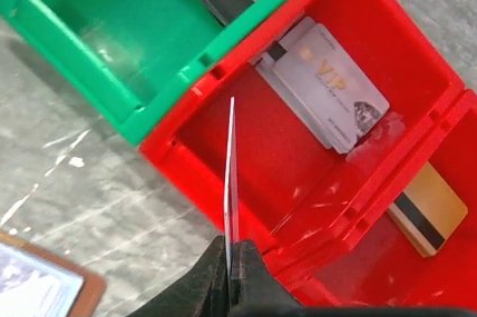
**Would a rightward swipe starting at the gold card at [427, 207], as seen by the camera, head toward the white VIP card at [327, 85]?**
no

**If this photo were mirrored horizontally, would the white VIP card at [327, 85] appear to the right or left of the gold card at [427, 207]?**
right

